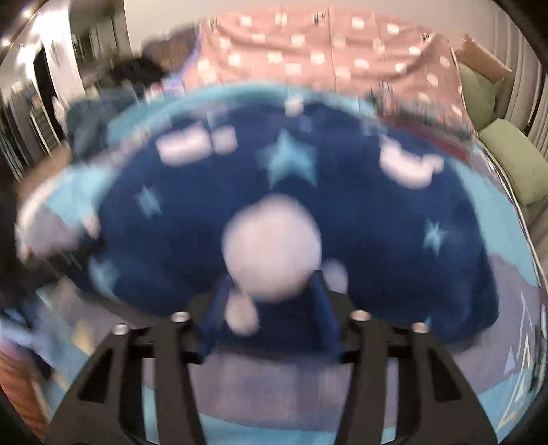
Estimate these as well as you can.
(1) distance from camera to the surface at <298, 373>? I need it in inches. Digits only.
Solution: 4.2
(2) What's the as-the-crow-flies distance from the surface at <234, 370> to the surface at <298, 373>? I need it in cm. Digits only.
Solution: 4.1
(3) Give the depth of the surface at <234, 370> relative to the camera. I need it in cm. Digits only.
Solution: 11.0
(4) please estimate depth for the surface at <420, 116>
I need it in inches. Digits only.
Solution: 11.1
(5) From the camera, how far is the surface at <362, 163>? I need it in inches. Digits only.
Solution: 6.6
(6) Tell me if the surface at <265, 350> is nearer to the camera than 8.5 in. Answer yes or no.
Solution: yes
